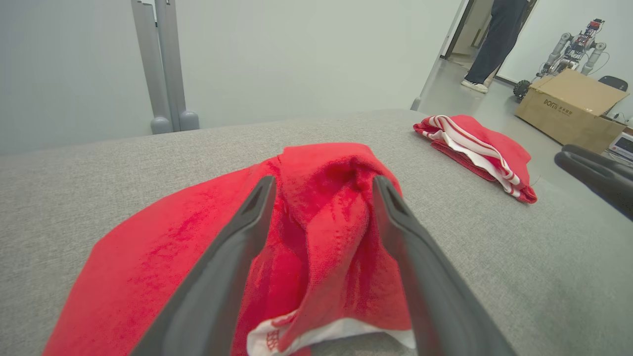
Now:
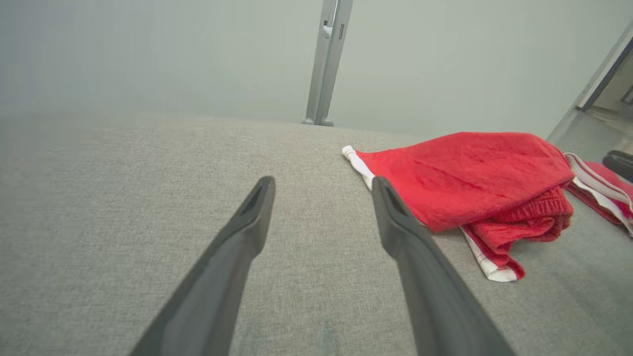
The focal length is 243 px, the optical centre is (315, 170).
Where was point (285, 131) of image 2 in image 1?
[60, 169]
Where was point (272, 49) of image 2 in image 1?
[63, 28]
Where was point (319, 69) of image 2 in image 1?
[151, 47]
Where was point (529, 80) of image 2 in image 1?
[397, 34]
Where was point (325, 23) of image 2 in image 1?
out of view
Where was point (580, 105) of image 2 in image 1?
[443, 53]
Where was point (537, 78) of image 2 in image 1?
[403, 32]
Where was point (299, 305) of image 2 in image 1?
out of view
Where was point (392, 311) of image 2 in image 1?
out of view
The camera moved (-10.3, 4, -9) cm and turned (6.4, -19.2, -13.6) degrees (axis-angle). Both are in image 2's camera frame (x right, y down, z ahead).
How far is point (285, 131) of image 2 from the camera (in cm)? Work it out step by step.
Match in image 1: (60, 169)
Lens distortion: too large to triangulate
Estimated depth ≈ 37.1 cm
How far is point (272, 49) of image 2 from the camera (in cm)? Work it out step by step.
Match in image 1: (63, 28)
Lens distortion: too large to triangulate
Estimated depth ≈ 60.8 cm
